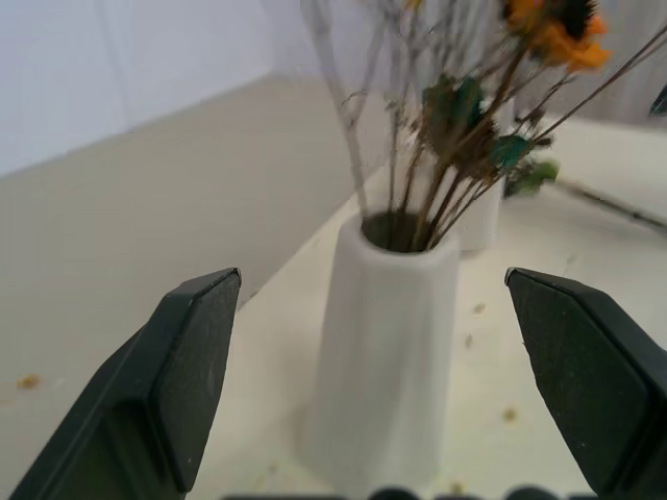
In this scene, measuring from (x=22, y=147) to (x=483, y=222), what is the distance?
0.55 metres

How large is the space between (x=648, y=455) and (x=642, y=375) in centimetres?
1.3

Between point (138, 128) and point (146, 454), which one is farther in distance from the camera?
point (138, 128)

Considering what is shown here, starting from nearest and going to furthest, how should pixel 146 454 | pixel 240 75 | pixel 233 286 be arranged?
pixel 146 454 → pixel 233 286 → pixel 240 75

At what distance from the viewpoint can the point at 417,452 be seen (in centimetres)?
19.7

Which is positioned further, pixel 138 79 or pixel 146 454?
pixel 138 79

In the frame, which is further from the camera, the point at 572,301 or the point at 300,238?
the point at 300,238

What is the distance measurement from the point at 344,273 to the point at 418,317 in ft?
0.10

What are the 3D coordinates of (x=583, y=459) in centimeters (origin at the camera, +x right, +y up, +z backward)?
(4.6, -3.8, -7.5)

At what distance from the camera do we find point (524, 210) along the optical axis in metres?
0.44

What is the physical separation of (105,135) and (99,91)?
62mm

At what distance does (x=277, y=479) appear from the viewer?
0.718 feet

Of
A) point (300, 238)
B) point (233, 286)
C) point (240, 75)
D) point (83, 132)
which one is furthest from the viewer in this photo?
point (240, 75)

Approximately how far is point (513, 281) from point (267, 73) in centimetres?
89.2

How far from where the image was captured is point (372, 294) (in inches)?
5.89

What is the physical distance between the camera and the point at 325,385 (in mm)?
189

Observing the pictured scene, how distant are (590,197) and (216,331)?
49.6 cm

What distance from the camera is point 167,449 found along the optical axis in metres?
0.06

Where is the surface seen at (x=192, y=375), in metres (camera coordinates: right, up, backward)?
(-0.025, -0.022, -0.071)

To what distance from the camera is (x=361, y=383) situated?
0.17 m

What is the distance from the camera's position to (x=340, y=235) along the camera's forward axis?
0.16 metres

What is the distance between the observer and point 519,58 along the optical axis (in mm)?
114

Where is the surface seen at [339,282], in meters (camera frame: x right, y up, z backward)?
(0.002, -0.012, -0.162)
